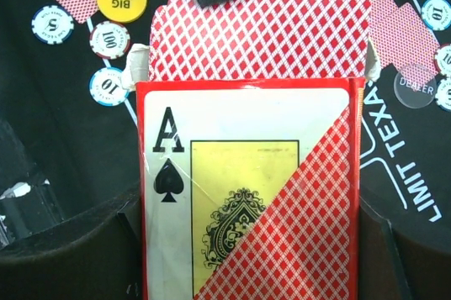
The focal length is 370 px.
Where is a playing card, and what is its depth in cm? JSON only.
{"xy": [225, 155], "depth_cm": 10.5}
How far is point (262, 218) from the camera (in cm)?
10.4
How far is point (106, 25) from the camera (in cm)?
37.4
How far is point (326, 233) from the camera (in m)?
0.083
